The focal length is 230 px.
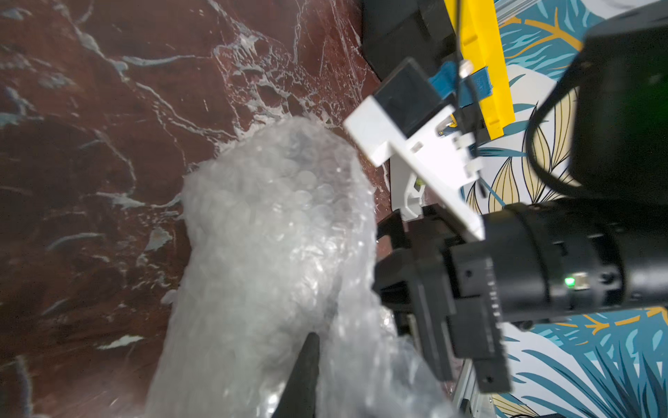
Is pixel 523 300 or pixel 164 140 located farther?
pixel 164 140

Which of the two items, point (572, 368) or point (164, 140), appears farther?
point (572, 368)

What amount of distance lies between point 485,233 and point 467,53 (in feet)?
1.161

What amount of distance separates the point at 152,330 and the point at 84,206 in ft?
0.225

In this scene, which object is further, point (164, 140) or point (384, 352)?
point (164, 140)

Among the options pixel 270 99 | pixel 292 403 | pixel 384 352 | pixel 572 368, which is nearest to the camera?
pixel 292 403

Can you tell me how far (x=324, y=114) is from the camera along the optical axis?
0.929ft

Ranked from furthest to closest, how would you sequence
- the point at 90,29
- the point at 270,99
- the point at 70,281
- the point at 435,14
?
the point at 435,14, the point at 270,99, the point at 90,29, the point at 70,281

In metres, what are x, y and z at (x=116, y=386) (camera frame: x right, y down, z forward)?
(-0.104, 0.080, 0.112)

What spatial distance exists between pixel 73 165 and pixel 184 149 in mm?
53

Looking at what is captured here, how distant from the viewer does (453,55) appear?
36.4 centimetres

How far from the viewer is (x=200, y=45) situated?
0.177 m

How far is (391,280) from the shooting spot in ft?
0.307

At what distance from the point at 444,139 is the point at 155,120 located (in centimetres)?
17.4

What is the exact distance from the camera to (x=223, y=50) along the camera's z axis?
19.1 cm

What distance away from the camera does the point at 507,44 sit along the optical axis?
1.841ft

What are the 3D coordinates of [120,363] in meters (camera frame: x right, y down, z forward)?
(-0.105, 0.071, 0.114)

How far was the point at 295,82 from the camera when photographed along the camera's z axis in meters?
0.253

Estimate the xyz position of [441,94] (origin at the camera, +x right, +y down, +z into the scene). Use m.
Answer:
(0.056, -0.056, 0.123)

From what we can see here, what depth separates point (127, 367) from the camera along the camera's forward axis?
0.116 meters

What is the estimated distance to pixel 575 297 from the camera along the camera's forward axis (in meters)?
0.107

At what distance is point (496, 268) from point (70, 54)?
0.239 metres

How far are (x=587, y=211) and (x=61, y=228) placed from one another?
0.250 m
